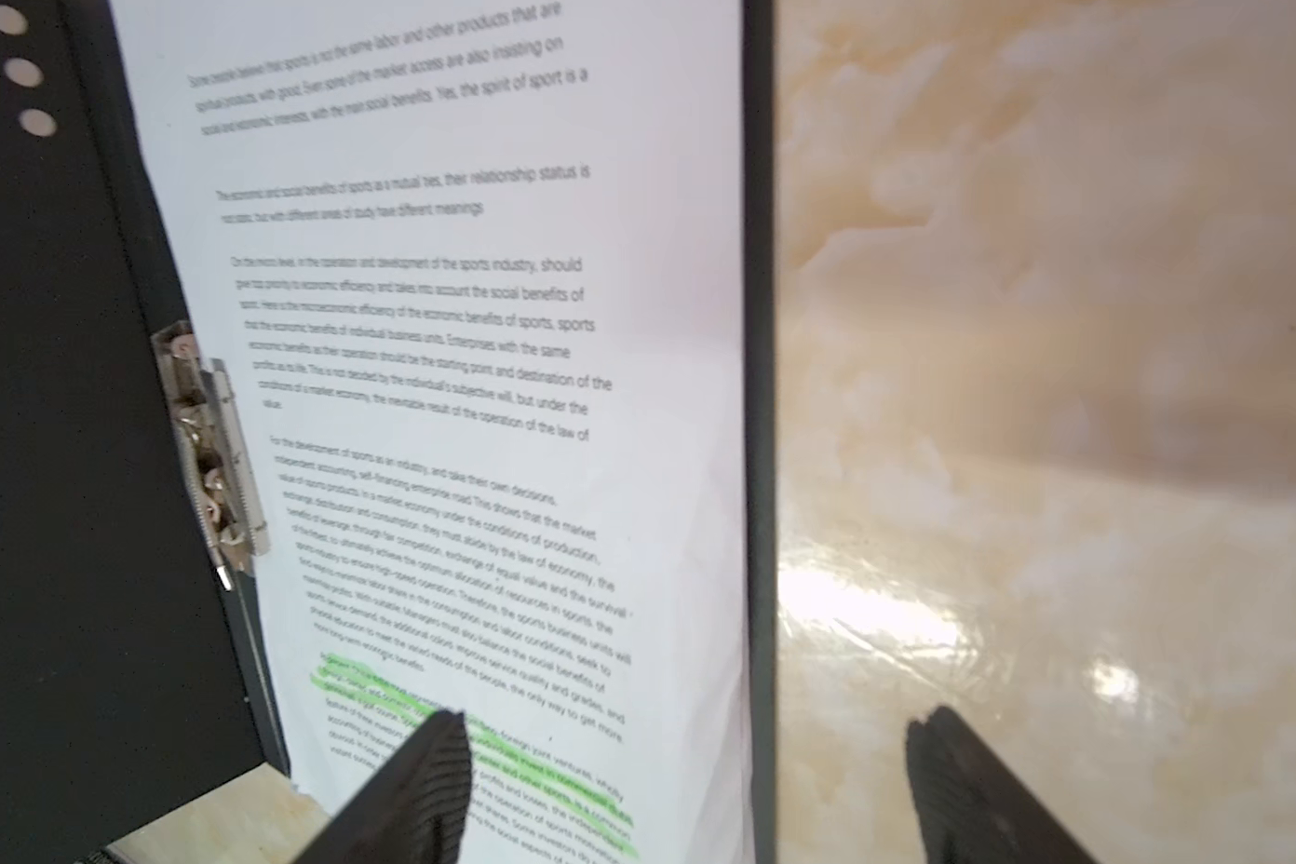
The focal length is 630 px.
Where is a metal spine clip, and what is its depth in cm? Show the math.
Position in the image: (198, 392)
Endpoints: (179, 322), (243, 575)
Span in pixels = √((243 − 179)² + (575 − 322)²) = 261 px
Actual span ≈ 9.8 cm
Distance = focal length × actual span ÷ span in pixels = 630 × 9.8 ÷ 261 = 23.7 cm
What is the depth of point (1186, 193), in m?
0.101
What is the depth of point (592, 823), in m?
0.208
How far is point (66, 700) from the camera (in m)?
0.236
